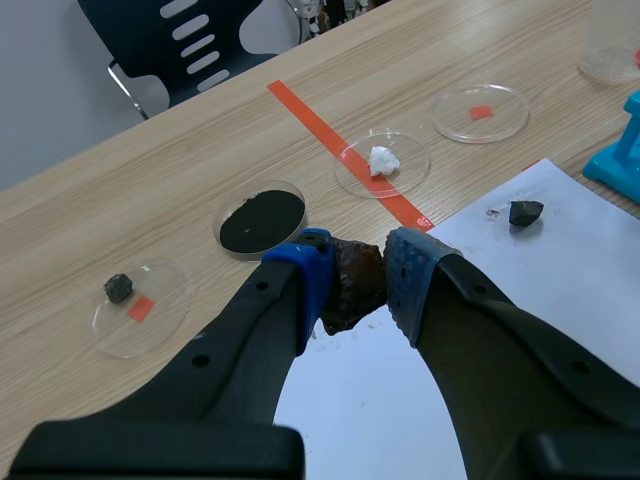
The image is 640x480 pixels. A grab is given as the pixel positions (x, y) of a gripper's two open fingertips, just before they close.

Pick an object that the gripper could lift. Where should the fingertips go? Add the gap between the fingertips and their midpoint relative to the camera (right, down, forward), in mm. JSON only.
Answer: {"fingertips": [[493, 212], [554, 225]], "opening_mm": 44, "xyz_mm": [156, -22, 307]}

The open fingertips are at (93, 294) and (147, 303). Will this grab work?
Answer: Yes

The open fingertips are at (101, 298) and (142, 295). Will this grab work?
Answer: Yes

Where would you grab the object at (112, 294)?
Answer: [[103, 309], [139, 271]]

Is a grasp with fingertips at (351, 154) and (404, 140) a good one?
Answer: No

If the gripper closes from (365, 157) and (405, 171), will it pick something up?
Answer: Yes

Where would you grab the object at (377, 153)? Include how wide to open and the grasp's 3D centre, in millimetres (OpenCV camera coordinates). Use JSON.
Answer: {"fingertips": [[359, 167], [409, 160]], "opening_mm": 47, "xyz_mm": [58, -80, 378]}

